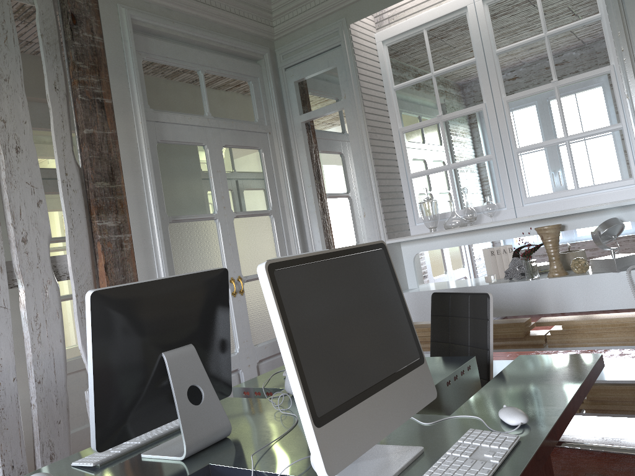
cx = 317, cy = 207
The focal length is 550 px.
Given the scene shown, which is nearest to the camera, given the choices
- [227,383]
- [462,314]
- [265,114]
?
[227,383]

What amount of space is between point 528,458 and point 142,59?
2.79 meters

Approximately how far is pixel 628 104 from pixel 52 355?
2.96 m

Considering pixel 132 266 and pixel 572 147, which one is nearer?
pixel 132 266

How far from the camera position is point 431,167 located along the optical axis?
3.73 meters

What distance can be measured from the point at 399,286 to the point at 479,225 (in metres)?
1.91

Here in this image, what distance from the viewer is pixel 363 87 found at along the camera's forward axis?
3.67m

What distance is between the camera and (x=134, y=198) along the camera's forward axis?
9.34ft

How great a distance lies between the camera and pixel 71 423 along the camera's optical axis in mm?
3938

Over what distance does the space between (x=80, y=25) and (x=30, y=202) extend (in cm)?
96

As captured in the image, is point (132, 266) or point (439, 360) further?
point (132, 266)

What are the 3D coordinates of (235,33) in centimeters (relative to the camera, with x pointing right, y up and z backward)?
(-56, 118, -372)

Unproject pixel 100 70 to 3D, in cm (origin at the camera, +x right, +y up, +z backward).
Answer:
(-111, 70, -282)

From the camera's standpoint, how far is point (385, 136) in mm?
3776

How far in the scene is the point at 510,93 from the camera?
340 centimetres

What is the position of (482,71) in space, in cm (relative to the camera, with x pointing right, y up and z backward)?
(104, 86, -347)

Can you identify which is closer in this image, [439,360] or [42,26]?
[439,360]

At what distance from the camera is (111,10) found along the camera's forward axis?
2944 mm

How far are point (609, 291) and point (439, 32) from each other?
194cm

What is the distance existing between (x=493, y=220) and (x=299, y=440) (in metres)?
2.38

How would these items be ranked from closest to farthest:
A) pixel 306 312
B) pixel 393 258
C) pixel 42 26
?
pixel 306 312
pixel 42 26
pixel 393 258

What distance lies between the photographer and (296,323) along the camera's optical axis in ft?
3.54

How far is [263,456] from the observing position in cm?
138
